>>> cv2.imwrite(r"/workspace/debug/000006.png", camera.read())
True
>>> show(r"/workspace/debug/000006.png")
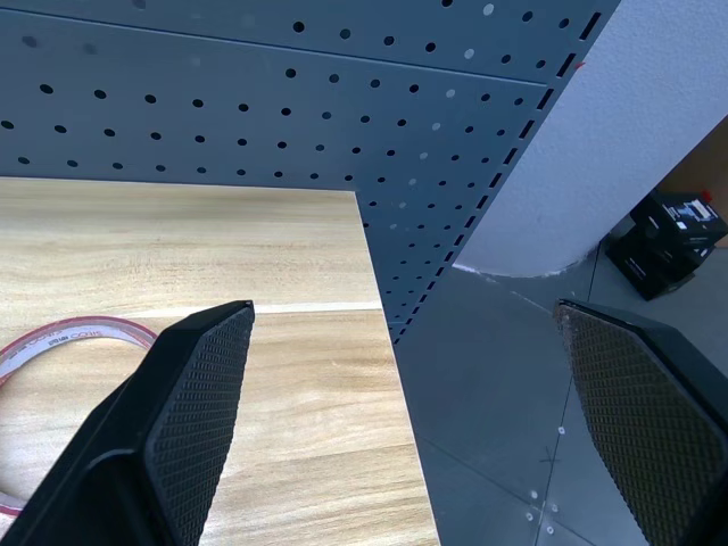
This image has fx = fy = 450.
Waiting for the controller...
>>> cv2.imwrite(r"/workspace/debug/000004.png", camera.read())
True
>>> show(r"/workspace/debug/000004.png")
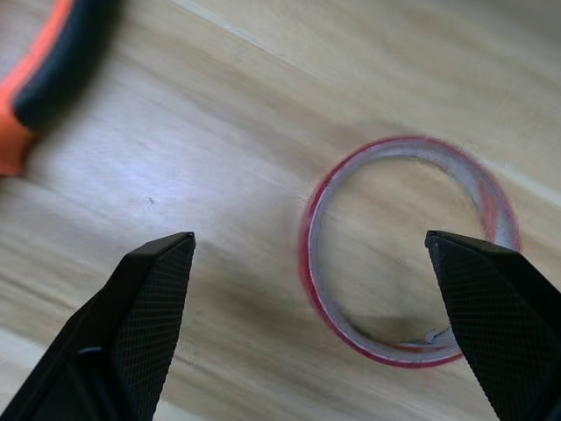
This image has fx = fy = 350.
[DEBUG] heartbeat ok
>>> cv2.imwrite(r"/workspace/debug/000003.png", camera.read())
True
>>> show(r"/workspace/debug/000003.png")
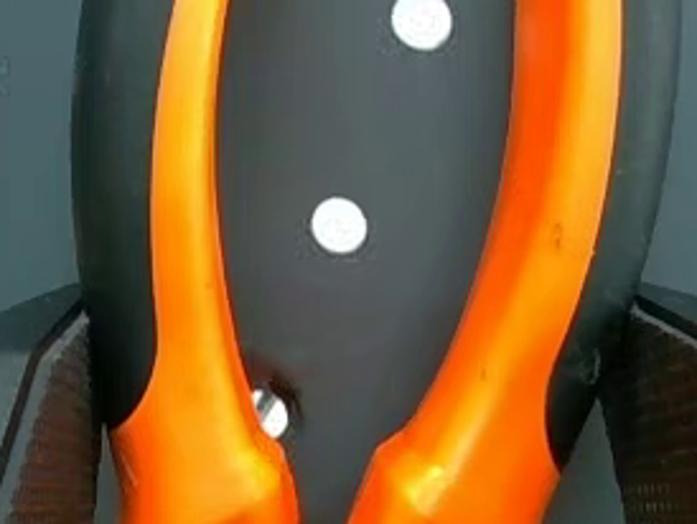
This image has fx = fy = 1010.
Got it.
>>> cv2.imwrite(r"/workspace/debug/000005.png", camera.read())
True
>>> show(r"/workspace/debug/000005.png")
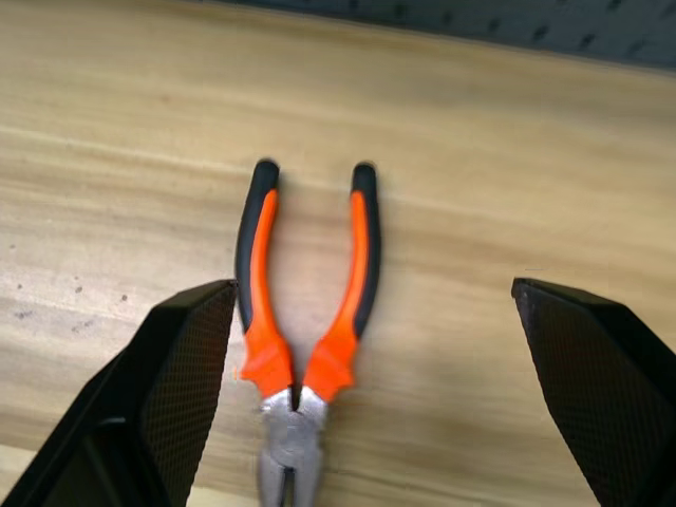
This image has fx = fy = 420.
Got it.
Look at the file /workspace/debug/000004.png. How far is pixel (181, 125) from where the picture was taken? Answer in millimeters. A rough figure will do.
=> 128 mm
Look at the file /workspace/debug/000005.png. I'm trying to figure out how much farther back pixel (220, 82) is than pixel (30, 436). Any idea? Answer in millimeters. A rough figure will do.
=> 58 mm
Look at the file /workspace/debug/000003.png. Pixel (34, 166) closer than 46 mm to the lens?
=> No
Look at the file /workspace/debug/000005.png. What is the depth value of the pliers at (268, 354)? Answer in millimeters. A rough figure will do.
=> 166 mm
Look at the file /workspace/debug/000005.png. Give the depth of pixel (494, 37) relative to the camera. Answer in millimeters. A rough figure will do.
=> 230 mm
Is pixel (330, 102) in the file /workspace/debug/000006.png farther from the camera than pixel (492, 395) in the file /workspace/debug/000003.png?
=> Yes
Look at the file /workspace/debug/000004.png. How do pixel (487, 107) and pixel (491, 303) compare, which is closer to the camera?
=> Pixel (491, 303)
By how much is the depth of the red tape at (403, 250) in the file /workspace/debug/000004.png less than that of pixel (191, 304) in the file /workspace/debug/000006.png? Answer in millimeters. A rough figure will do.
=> 107 mm
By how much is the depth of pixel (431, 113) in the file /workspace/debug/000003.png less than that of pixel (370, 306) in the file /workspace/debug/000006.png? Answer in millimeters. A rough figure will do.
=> 164 mm
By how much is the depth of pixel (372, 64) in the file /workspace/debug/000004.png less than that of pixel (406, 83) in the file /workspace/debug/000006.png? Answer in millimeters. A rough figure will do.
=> 133 mm
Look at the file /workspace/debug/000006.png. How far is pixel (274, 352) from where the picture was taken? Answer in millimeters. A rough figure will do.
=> 235 mm
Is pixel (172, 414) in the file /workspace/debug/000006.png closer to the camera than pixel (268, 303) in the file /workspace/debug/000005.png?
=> Yes
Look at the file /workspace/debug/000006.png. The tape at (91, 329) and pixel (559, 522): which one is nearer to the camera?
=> The tape at (91, 329)
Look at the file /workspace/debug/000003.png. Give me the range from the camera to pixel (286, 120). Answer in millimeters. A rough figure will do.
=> 108 mm
